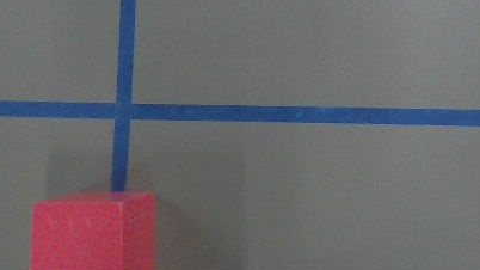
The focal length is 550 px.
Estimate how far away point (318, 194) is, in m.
0.328
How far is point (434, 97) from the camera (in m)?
0.329
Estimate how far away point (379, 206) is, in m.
0.324
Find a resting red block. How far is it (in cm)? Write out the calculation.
Pixel: (93, 239)
Opposite edges: (31, 247), (153, 247)
Apparent span = 153 - 31 = 122 px
Real span ~ 6.6 cm
Distance from the camera = focal length * real span / apparent span = 550 * 6.6 / 122 = 29.8 cm
